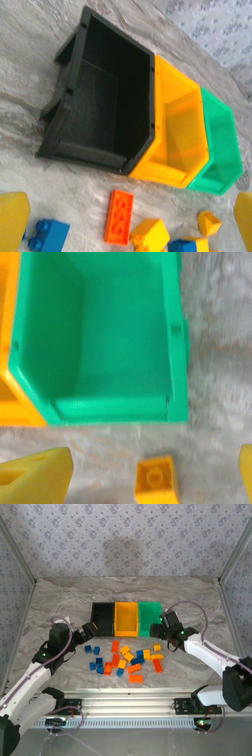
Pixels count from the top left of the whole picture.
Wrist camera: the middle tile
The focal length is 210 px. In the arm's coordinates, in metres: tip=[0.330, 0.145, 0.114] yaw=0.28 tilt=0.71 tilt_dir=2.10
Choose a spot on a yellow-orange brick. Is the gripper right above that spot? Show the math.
Yellow-orange brick: pixel (155, 479)
Where the gripper would land: (178, 441)
Gap right in the image ≈ -0.018 m
Gap up in the image ≈ -0.027 m
Image right, in the arm's axes = (cos(yaw), sin(yaw)) = (cos(0.28), sin(0.28)) = (0.961, 0.276)
Image up, in the arm's axes = (-sin(yaw), cos(yaw)) = (-0.276, 0.961)
Move = gap right * image right + gap up * image up = -0.018 * (0.961, 0.276) + (-0.027) * (-0.276, 0.961) = (-0.010, -0.031) m
Goal = tip + move = (0.330, 0.145) + (-0.010, -0.031) = (0.320, 0.114) m
Distance to move = sqrt((-0.010)^2 + (-0.031)^2) = 0.033 m
Lined up (within 0.02 m)? 0.033 >= 0.02, so no
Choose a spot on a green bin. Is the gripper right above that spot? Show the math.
Green bin: pixel (116, 331)
Where the gripper would land: (178, 441)
Gap right in the image ≈ -0.059 m
Gap up in the image ≈ 0.113 m
Image right, in the arm's axes = (cos(yaw), sin(yaw)) = (cos(0.28), sin(0.28)) = (0.961, 0.276)
Image up, in the arm's axes = (-sin(yaw), cos(yaw)) = (-0.276, 0.961)
Move = gap right * image right + gap up * image up = -0.059 * (0.961, 0.276) + 0.113 * (-0.276, 0.961) = (-0.088, 0.092) m
Goal = tip + move = (0.330, 0.145) + (-0.088, 0.092) = (0.242, 0.237) m
Distance to move = sqrt((-0.088)^2 + 0.092^2) = 0.127 m
Lined up (within 0.02 m)? 0.127 >= 0.02, so no
